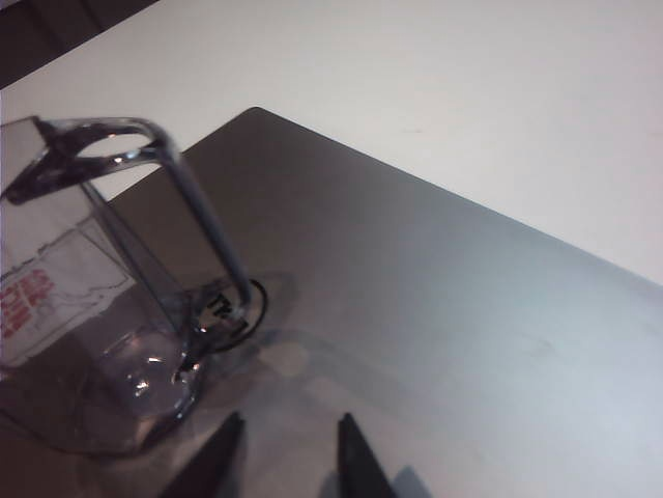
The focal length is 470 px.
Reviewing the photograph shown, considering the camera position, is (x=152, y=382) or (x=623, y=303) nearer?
(x=623, y=303)

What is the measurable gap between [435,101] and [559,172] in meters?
0.113

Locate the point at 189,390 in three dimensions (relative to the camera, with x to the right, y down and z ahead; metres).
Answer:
(-0.060, 0.058, 0.191)

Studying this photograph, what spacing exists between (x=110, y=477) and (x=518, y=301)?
0.537 feet

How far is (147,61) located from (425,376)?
1.890 feet

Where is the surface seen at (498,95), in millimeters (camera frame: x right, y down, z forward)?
(103, -97, 303)

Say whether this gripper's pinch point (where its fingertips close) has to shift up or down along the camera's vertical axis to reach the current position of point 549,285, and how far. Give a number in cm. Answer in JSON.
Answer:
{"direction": "up", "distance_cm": 2.3}

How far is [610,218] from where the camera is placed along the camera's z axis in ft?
0.689

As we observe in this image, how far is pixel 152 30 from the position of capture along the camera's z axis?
69.2 centimetres

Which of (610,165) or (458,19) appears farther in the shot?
(458,19)

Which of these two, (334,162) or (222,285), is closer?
(222,285)

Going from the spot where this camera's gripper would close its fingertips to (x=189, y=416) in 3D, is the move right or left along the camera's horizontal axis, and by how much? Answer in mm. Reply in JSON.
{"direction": "left", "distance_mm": 48}

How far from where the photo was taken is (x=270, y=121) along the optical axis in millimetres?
332

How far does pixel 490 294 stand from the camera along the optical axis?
0.586 ft

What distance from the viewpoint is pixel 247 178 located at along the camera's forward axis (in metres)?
0.290

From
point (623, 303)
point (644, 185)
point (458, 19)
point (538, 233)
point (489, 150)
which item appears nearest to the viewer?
point (623, 303)

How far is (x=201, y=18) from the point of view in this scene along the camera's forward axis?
653 millimetres

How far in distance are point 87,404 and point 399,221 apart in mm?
159

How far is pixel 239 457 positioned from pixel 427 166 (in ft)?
0.608

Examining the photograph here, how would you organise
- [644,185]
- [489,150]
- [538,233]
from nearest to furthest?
1. [538,233]
2. [644,185]
3. [489,150]

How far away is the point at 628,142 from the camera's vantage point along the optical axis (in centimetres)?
23.8

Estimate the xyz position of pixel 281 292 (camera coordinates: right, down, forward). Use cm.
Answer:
(-2.6, 2.0, 21.4)

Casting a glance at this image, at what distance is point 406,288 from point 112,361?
0.138 meters

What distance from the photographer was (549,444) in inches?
5.42

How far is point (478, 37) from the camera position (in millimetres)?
365

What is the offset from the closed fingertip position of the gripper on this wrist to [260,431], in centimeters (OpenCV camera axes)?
(-1.9, 2.8, 7.3)

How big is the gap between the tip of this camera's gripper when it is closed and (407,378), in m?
0.078
